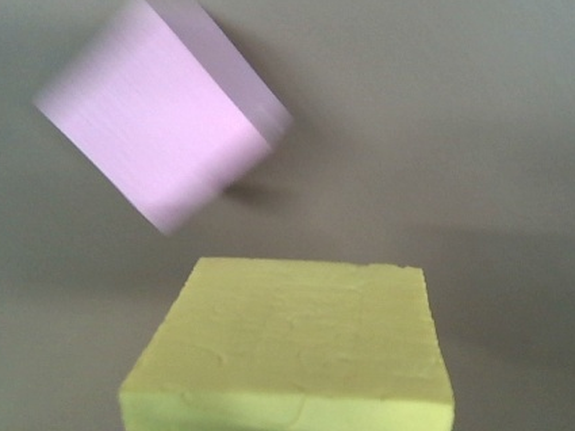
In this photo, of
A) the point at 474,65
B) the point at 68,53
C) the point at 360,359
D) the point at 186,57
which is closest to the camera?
the point at 360,359

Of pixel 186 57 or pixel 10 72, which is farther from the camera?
pixel 10 72

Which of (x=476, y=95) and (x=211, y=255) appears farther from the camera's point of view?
(x=211, y=255)

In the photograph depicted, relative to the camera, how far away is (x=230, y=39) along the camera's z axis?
0.247m

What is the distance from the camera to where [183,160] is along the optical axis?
206 mm

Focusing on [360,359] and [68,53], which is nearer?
[360,359]

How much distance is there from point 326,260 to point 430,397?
0.180m

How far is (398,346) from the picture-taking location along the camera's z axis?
0.118 meters

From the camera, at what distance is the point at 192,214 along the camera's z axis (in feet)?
0.925

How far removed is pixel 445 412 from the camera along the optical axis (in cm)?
10.2

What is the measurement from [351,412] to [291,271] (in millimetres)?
57

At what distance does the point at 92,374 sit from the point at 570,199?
291 millimetres

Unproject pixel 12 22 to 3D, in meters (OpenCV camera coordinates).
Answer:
(-0.128, -0.090, 0.257)

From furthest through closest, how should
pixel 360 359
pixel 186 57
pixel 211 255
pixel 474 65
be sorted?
1. pixel 211 255
2. pixel 474 65
3. pixel 186 57
4. pixel 360 359

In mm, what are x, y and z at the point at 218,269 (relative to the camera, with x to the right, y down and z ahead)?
(-20, 16, 159)

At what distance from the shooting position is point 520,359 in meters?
0.289

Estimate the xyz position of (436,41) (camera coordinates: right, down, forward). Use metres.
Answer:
(0.068, -0.080, 0.235)

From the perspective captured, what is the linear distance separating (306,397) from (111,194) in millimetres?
207

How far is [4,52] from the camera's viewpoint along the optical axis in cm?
26.3

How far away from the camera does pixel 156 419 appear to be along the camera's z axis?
0.107m

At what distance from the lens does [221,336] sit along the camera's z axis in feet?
0.404

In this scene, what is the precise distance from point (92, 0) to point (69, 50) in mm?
27

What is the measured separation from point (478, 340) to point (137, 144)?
209mm
